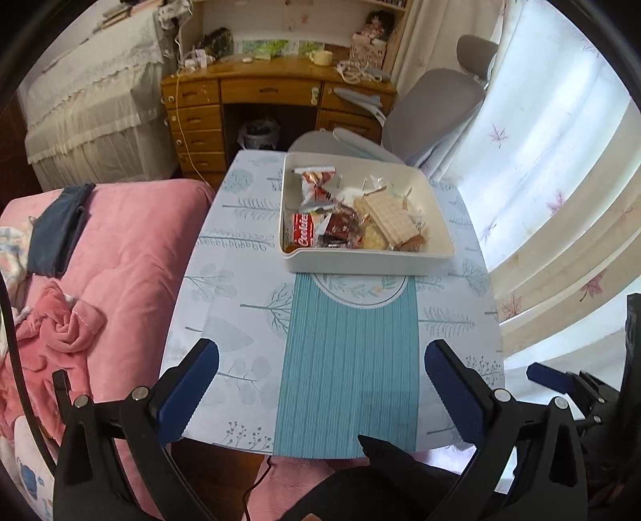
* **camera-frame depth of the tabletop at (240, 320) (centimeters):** 39
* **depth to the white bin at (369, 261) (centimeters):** 40
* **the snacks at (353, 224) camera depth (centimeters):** 44
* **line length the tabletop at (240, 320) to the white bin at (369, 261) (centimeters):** 23
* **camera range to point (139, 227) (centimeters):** 58
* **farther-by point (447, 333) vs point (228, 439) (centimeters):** 13
